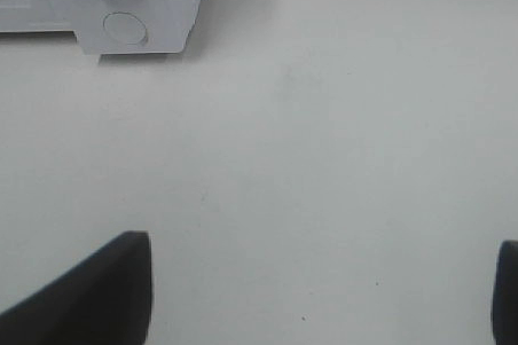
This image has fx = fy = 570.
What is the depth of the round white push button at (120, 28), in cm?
48.9
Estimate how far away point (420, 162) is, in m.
0.447
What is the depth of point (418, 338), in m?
0.353
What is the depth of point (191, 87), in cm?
51.6
